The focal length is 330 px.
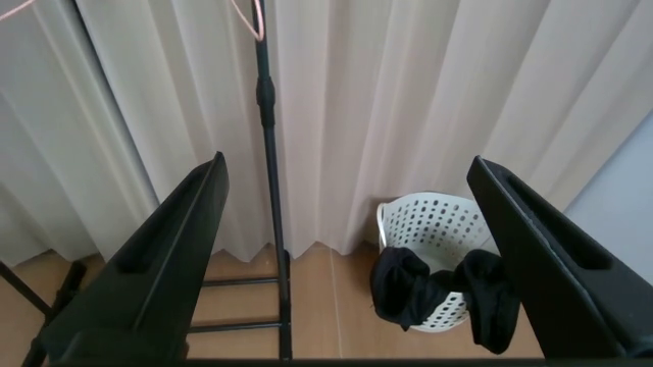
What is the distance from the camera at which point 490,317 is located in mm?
821

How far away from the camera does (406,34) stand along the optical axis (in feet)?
2.385

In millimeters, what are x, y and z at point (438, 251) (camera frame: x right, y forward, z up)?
(422, 1264, -252)

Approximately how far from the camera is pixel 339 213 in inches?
44.78

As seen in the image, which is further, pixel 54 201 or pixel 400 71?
pixel 54 201

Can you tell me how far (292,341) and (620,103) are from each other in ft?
3.787

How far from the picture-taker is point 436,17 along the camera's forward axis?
2.315ft

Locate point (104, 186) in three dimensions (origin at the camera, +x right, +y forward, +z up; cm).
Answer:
(-64.8, 96.7, -0.3)

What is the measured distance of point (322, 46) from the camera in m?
0.764

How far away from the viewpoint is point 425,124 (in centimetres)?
88.4

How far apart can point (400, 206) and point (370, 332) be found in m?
0.425

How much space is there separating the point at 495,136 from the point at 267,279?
0.869 m

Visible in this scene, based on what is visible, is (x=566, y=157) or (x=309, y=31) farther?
(x=566, y=157)

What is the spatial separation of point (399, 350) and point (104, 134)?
3.422 feet

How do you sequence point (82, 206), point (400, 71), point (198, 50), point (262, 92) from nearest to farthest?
point (262, 92) < point (198, 50) < point (400, 71) < point (82, 206)

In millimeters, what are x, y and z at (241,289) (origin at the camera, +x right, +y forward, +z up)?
(-300, 1175, -367)

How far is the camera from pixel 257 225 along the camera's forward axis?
116.9 centimetres

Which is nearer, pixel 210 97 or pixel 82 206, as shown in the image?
pixel 210 97

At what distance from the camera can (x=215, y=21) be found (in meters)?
0.684

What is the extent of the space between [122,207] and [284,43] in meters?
0.757

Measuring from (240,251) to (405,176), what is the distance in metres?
0.629

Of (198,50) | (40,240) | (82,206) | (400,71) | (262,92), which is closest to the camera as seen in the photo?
(262,92)

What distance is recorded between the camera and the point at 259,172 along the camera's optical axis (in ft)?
3.365
